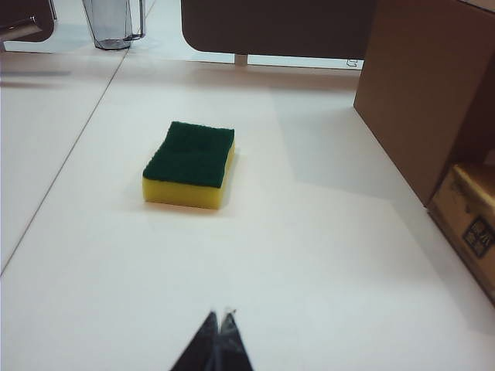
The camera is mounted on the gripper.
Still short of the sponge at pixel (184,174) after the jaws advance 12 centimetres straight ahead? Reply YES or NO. YES.
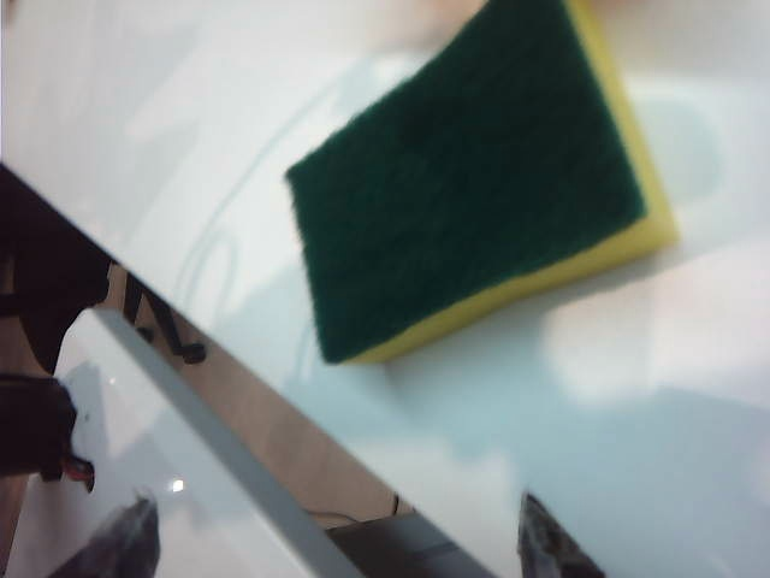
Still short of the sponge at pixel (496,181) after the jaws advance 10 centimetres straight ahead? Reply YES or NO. NO.
